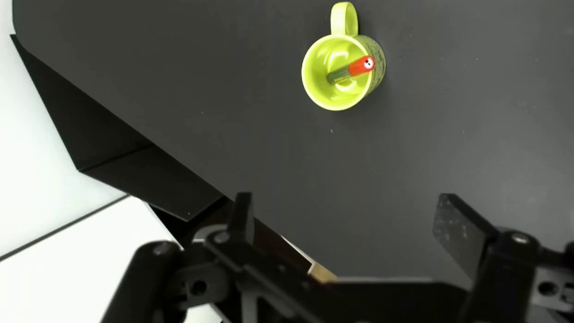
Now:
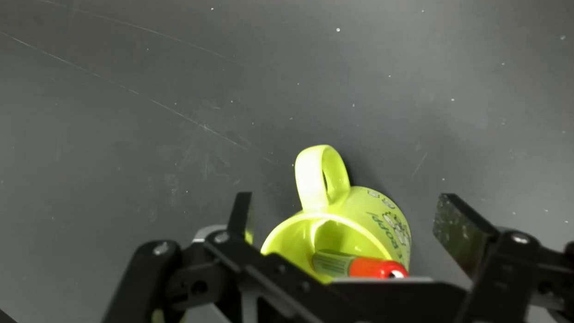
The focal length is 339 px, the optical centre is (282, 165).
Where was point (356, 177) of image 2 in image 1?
[363, 29]
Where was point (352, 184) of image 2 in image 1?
[359, 33]
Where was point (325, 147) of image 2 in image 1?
[348, 3]
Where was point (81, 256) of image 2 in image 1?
[169, 69]
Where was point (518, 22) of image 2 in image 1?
out of view
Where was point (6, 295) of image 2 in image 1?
[106, 95]
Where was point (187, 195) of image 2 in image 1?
[252, 32]
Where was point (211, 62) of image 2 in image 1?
out of view
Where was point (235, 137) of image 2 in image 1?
out of view
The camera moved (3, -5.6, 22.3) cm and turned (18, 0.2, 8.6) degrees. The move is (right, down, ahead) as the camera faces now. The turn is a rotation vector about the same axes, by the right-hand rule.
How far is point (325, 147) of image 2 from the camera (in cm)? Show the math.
Match in image 1: (348, 3)
Lens distortion: small
With the camera's turn undone = (348, 3) rotated by (-18, -0.2, -8.6) degrees = (326, 113)
Parallax in y = 113 − 147 = -34 px
Pixels from centre = 113 − 165 = -52 px
Depth = (focal length × move down − pixels from centre × move ahead) ÷ parallax = (339 × (-5.6) − (-52) × 22.3) ÷ (-34) = (-1898.4 − (-1159.6)) ÷ (-34) = -738.8 ÷ (-34) = 21.7 cm
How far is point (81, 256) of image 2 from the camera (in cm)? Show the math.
Match in image 1: (169, 69)
Lens distortion: small
With the camera's turn undone = (169, 69) rotated by (-18, -0.2, -8.6) degrees = (166, 195)
Parallax in x = 166 − 81 = 85 px
Pixels from centre = 166 − 282 = -116 px
Depth = (focal length × move right − pixels from centre × move ahead) ÷ parallax = (339 × 3 − (-116) × 22.3) ÷ 85 = (1017 − (-2586.8)) ÷ 85 = 3603.8 ÷ 85 = 42.4 cm
